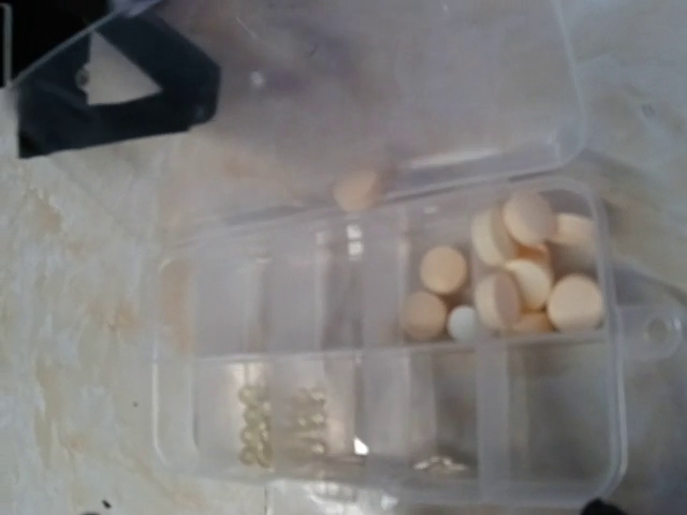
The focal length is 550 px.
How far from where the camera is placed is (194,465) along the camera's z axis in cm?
16.5

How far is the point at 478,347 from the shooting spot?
0.120 meters

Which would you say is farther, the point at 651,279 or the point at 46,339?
the point at 46,339

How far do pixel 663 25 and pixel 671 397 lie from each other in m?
0.089

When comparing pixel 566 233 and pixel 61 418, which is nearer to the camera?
pixel 566 233

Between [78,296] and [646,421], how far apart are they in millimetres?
212

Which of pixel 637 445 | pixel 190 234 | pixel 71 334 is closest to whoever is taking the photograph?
pixel 637 445

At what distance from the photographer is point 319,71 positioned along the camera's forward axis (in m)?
0.175

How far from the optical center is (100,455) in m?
0.190

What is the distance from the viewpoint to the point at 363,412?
0.450ft

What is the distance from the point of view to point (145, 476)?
0.574ft

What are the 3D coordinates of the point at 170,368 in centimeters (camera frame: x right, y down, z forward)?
(-5.7, 3.8, 18.0)

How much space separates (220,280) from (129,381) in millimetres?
55

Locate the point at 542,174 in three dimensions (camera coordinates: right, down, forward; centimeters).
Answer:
(4.9, -2.0, 12.7)

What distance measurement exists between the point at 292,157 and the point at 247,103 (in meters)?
0.034

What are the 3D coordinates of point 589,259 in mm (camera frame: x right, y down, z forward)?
(55, 0, 113)

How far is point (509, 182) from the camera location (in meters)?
0.131

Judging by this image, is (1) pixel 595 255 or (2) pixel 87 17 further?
(2) pixel 87 17

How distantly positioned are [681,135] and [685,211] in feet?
0.060

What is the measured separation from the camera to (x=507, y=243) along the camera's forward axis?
0.110m

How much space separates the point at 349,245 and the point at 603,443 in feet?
0.271

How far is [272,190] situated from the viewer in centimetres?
17.3

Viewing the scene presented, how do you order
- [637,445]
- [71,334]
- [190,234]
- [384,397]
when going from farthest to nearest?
1. [71,334]
2. [190,234]
3. [384,397]
4. [637,445]
